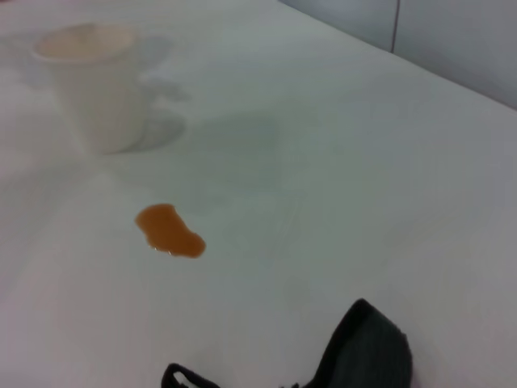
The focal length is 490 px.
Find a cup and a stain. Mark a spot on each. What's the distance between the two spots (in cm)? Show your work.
Cup: at (93, 85), depth ≈ 34.5 cm
Stain: at (170, 230), depth ≈ 31.6 cm
Offset in the image plane ≈ 11.6 cm
Depth offset = 34.5 - 31.6 = 2.9 cm
Total distance = sqrt(offset in the image plane^2 + depth offset^2) = sqrt(11.6^2 + 2.9^2) = 12.0 cm
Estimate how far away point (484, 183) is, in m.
0.342
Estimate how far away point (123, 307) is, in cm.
26.9
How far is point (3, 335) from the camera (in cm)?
25.7
